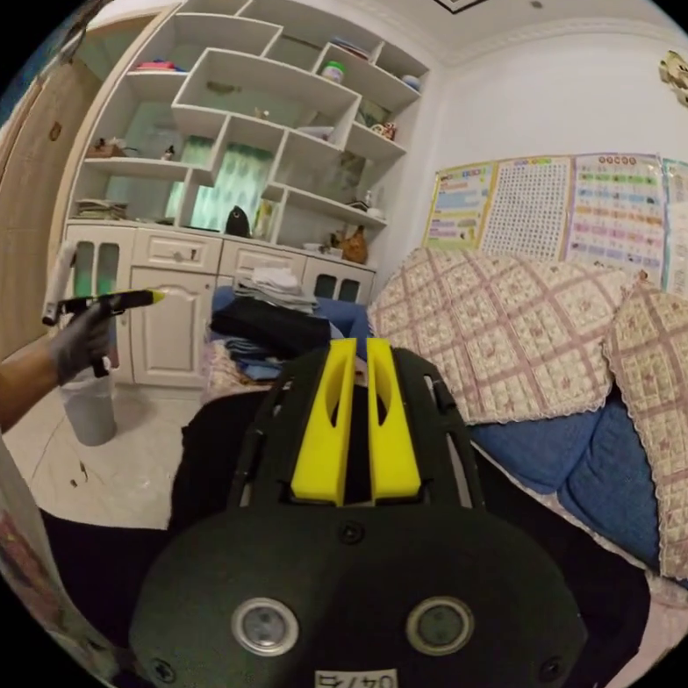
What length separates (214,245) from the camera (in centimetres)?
131.0

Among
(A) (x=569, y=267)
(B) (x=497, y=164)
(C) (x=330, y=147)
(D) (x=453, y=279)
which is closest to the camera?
(A) (x=569, y=267)

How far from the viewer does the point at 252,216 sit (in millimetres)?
1648

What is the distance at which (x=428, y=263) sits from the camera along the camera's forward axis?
1091 millimetres

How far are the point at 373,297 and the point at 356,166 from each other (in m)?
1.483

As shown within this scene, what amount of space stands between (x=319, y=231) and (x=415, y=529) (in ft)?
7.191

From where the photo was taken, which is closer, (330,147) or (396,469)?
(396,469)

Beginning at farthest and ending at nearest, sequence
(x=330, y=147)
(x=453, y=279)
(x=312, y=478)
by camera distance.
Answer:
(x=330, y=147) → (x=453, y=279) → (x=312, y=478)

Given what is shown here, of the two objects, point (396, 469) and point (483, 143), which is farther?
point (483, 143)

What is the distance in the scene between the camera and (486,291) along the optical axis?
77.2cm

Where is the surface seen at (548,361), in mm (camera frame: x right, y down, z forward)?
(560, 50, 535)

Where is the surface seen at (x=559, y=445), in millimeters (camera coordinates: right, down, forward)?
(551, 267, 453)

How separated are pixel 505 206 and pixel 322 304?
119.3 cm

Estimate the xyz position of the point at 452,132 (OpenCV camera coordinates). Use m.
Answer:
(0.803, -1.658, 1.387)

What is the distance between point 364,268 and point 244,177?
1286mm

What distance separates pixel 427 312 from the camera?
940 millimetres

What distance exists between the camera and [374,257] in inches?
71.86

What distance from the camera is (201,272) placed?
133.3 centimetres

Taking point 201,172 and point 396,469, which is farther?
point 201,172

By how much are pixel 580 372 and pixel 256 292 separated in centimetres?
124.0

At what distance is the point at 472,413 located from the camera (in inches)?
25.05

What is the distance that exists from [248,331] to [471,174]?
165.4 cm

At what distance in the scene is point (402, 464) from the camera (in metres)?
0.064
